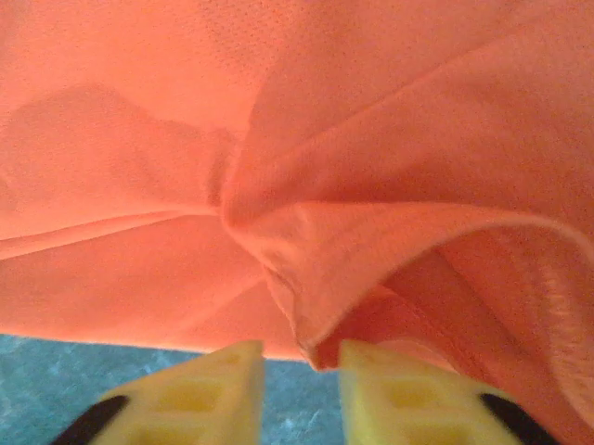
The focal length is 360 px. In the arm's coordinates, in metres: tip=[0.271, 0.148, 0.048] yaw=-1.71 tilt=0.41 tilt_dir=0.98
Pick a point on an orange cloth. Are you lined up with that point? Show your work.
Orange cloth: pixel (302, 175)
Going straight down, the gripper lands at: (302, 355)
Error right in the picture ≈ -0.008 m
Error up in the picture ≈ 0.043 m
Picture right, in the arm's axes = (cos(yaw), sin(yaw)) = (cos(-1.71), sin(-1.71)) = (-0.139, -0.990)
Picture up, in the arm's axes = (-sin(yaw), cos(yaw)) = (0.990, -0.139)
Move = error right × picture right + error up × picture up = -0.008 × (-0.139, -0.990) + 0.043 × (0.990, -0.139) = (0.044, 0.002) m
New position = tip + move = (0.271, 0.148) + (0.044, 0.002) = (0.315, 0.150) m
Length of the move = √(0.044² + 0.002²) = 0.044 m
Lined up (within 0.02 m)? 0.044 ≥ 0.02, so no
